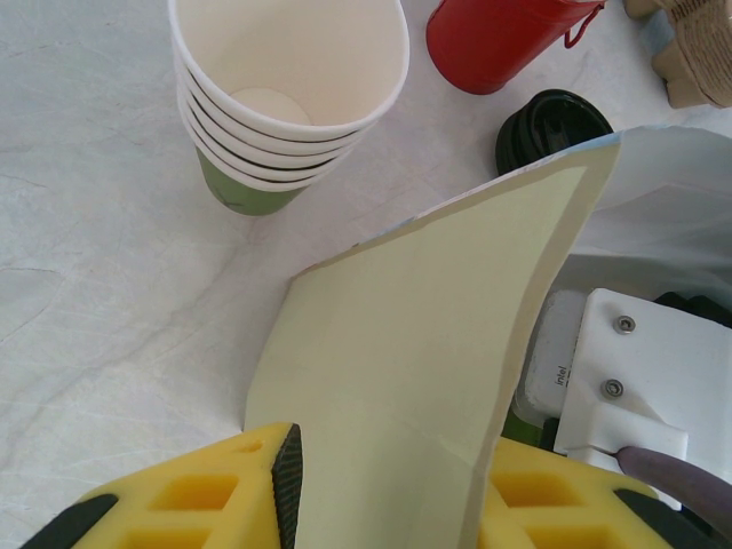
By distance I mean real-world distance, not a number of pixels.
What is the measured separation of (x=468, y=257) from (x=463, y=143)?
1.072 feet

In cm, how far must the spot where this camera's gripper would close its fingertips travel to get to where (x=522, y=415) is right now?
6.4

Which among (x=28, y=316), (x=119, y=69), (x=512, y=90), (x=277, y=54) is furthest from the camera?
(x=512, y=90)

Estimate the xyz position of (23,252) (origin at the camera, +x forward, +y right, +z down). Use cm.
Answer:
(27.1, -20.5, -1.5)

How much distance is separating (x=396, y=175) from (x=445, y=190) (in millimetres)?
45

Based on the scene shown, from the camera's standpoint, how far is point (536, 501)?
0.229 feet

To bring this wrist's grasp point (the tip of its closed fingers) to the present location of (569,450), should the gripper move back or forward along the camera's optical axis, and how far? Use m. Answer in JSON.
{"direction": "forward", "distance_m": 0.030}

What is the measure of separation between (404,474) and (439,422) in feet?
0.038

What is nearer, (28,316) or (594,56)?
(28,316)

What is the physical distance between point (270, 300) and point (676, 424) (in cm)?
24.7

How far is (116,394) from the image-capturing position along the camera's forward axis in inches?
10.90

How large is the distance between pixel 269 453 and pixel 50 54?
33.4 cm

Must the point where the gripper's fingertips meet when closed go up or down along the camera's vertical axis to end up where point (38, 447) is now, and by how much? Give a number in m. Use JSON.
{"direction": "down", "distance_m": 0.065}

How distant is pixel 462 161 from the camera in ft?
1.264

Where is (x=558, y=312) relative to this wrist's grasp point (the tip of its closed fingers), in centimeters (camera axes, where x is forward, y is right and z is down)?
(4.6, 6.1, -2.4)

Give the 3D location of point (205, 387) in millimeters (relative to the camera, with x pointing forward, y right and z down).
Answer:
(294, -101, 73)

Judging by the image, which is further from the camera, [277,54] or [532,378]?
[277,54]

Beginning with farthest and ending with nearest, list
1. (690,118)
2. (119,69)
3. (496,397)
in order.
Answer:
(690,118) > (119,69) > (496,397)

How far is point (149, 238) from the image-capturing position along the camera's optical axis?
0.968 feet

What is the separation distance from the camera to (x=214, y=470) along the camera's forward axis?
6.9cm

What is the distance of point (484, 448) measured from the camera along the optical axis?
63mm

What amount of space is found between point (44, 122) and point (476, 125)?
0.326m

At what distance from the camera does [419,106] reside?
0.378m

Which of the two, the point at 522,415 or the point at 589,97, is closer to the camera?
the point at 522,415

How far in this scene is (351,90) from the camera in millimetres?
213

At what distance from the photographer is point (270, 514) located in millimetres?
66

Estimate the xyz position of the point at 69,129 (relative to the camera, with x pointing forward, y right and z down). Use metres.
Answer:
(0.288, -0.188, -0.095)
